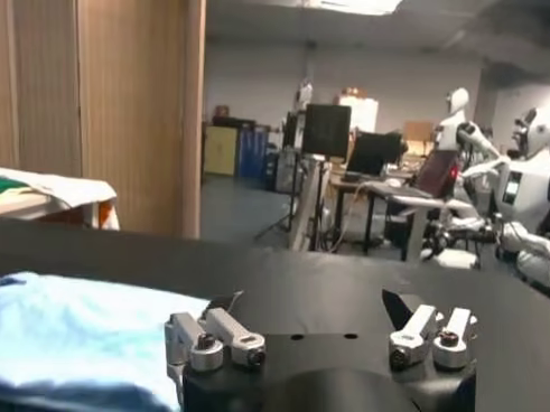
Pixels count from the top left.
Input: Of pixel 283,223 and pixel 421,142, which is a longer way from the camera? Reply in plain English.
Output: Out of pixel 283,223 and pixel 421,142, the one further from the camera is pixel 421,142.
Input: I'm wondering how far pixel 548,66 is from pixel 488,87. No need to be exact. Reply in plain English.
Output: Between pixel 488,87 and pixel 548,66, the distance is 0.9 metres.
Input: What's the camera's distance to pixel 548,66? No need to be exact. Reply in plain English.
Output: Pixel 548,66 is at a depth of 5.9 metres.
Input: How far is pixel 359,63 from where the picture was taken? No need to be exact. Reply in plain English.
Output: Judging by eye, pixel 359,63 is 6.5 metres from the camera.
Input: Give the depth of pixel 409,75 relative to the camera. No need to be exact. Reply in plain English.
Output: The depth of pixel 409,75 is 6.5 metres.
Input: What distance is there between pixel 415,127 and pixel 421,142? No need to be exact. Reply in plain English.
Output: Measured in 3D, the distance from pixel 415,127 to pixel 421,142 is 0.3 metres.
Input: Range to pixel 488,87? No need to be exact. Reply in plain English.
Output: The photo places pixel 488,87 at a depth of 6.3 metres.
